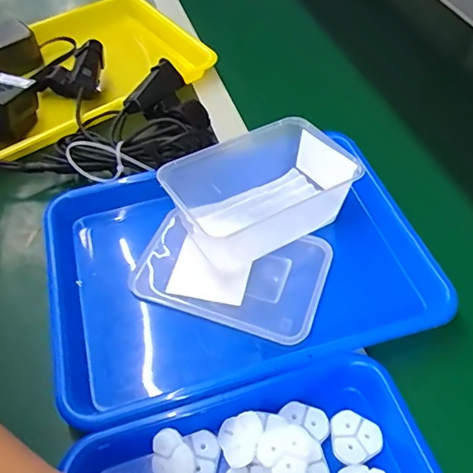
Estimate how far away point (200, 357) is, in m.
0.430
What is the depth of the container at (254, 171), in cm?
47.8
